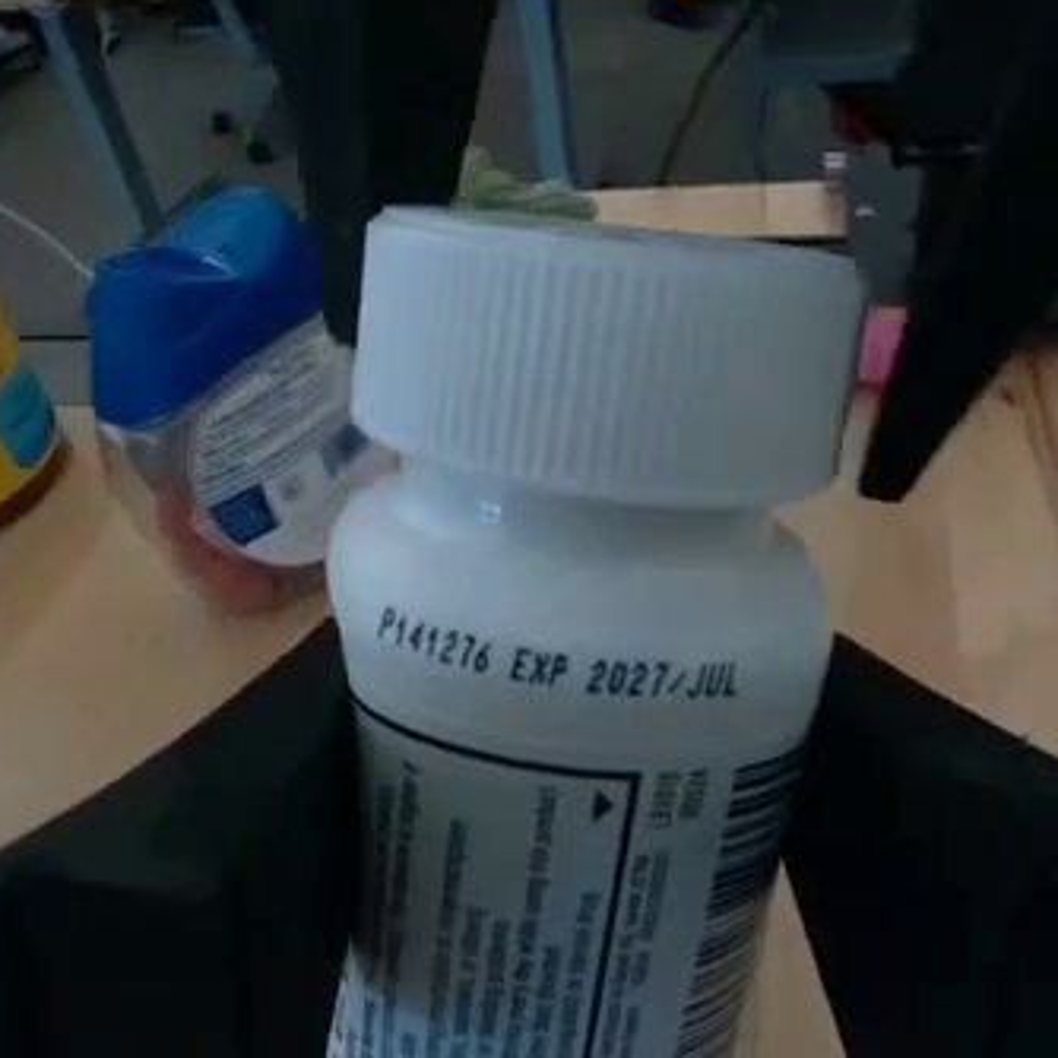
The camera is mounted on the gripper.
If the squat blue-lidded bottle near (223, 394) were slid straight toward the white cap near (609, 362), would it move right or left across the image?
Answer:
right
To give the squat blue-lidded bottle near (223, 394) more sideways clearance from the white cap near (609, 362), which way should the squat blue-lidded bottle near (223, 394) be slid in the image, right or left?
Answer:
left
